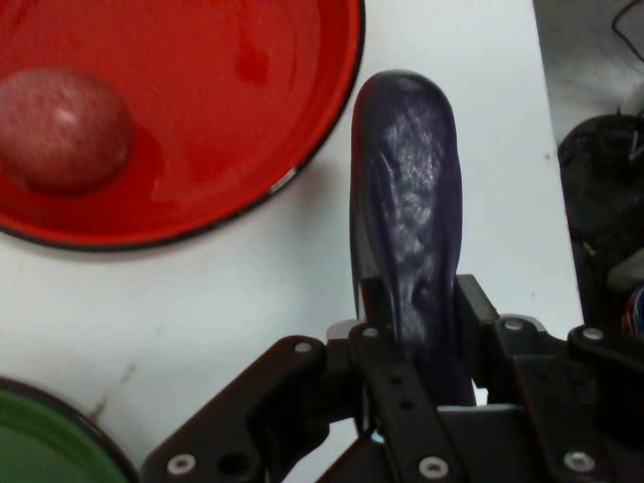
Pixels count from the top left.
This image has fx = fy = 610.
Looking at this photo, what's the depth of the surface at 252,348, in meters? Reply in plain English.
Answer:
The estimated depth of the surface at 252,348 from the camera is 0.303 m.
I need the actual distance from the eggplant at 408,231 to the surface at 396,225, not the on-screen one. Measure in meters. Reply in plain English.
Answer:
From the eggplant at 408,231 to the surface at 396,225 it is 0.004 m.
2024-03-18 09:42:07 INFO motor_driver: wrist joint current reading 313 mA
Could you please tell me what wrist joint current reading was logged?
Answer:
313 mA
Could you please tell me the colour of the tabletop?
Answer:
White
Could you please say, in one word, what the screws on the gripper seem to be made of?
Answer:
Metal
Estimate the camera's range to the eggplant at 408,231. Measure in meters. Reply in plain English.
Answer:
The eggplant at 408,231 sits 0.185 m from the camera.
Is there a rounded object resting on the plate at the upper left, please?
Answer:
Yes, there is
